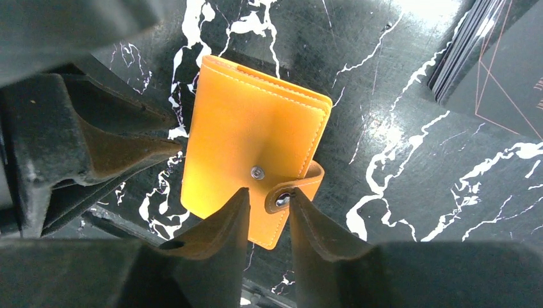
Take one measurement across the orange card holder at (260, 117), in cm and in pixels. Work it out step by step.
Actual span ≈ 8.1 cm
Edges: (190, 133), (320, 181)
Apparent span = sqrt((320 - 190)^2 + (181 - 133)^2) = 139 px
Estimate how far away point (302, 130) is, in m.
0.144
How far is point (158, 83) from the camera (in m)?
0.175
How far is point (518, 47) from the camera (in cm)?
11.3
